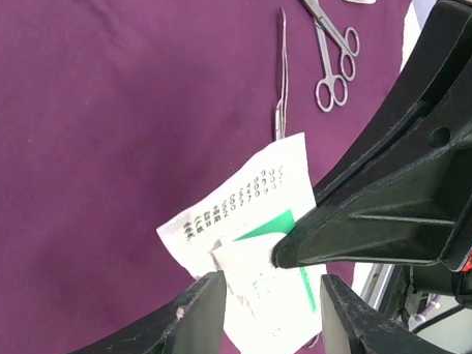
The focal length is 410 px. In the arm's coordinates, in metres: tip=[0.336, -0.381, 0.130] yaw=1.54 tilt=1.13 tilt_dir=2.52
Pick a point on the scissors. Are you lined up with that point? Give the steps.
Scissors: pixel (352, 53)
Spot straight below the gripper: (242, 275)
Error right in the image ≈ 0.241 m
Error up in the image ≈ 0.186 m
Image right, in the arm's axes = (cos(yaw), sin(yaw)) = (cos(1.54), sin(1.54)) = (0.031, 1.000)
Image up, in the arm's axes = (-sin(yaw), cos(yaw)) = (-1.000, 0.031)
Move = error right × image right + error up × image up = 0.241 × (0.031, 1.000) + 0.186 × (-1.000, 0.031) = (-0.179, 0.247) m
Target = tip + move = (0.336, -0.381) + (-0.179, 0.247) = (0.157, -0.134) m
Length of the move = √((-0.179)² + 0.247²) = 0.305 m
Lined up (within 0.02 m)? 0.305 ≥ 0.02, so no
